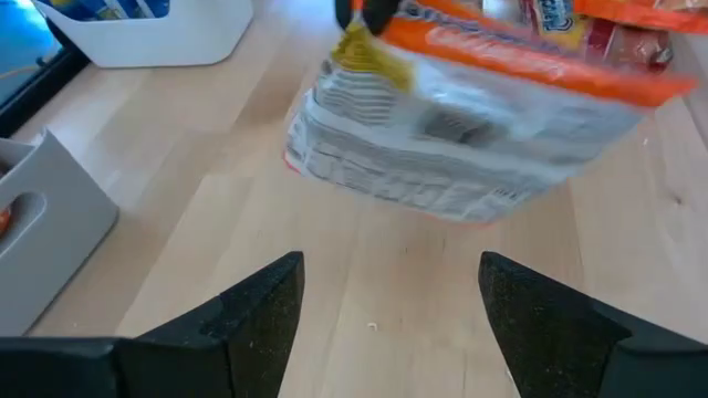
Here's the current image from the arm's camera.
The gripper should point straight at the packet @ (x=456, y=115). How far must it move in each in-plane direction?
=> Right by 1.0 inches, up by 1.6 inches.
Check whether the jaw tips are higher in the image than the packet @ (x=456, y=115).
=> No.
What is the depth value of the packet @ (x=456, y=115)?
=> 5.0 inches.
